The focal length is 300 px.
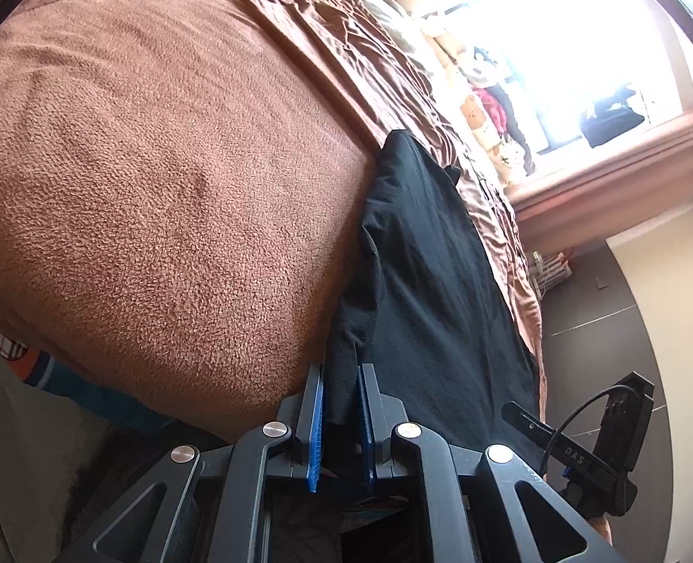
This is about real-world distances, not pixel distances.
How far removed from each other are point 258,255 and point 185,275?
0.125 ft

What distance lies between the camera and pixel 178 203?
0.104m

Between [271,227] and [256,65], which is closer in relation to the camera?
[271,227]

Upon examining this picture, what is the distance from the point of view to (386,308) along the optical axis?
0.171 metres

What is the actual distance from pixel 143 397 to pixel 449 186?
0.339m

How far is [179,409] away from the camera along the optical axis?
9.2cm

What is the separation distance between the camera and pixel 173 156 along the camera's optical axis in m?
0.106

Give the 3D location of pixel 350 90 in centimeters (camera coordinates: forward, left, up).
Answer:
(33.7, -0.7, 25.2)

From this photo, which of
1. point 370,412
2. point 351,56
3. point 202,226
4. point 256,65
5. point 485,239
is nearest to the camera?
point 370,412

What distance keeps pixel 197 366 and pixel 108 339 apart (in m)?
0.034

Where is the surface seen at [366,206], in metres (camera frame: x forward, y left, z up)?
(0.201, -0.014, 0.052)

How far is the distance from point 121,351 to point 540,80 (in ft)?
8.885

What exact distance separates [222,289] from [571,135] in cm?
287.8

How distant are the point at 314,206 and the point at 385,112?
35.1 cm

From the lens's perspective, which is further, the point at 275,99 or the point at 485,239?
the point at 485,239

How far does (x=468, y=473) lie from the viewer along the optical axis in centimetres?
6.4

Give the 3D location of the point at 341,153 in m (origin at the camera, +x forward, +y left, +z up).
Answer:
(0.236, 0.004, 0.108)

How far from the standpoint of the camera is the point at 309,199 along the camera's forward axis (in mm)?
175

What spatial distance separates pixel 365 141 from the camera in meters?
0.285

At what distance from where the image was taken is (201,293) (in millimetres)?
102

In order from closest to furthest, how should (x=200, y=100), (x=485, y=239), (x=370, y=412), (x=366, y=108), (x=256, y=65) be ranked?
(x=370, y=412), (x=200, y=100), (x=256, y=65), (x=366, y=108), (x=485, y=239)

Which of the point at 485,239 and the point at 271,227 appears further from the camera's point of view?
the point at 485,239

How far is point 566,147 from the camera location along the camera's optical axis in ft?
6.250
